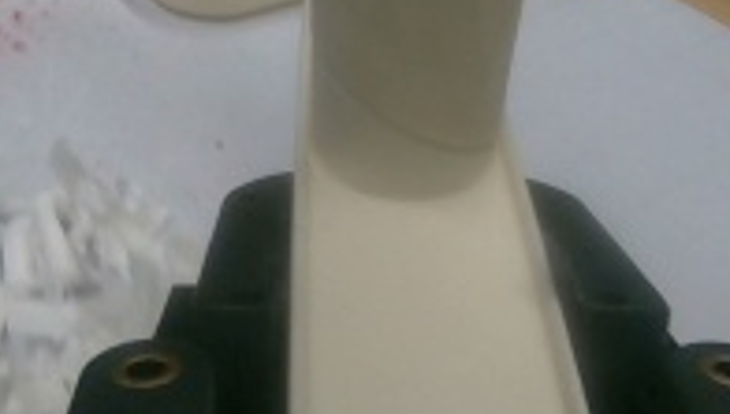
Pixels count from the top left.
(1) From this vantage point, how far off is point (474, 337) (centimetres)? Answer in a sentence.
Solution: I'd estimate 8.2 centimetres.
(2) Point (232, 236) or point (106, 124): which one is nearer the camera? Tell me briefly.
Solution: Looks like point (232, 236).
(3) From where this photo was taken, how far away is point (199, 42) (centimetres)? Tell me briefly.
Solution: 34.6 centimetres or so.
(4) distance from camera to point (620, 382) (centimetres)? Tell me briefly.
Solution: Roughly 7.9 centimetres.
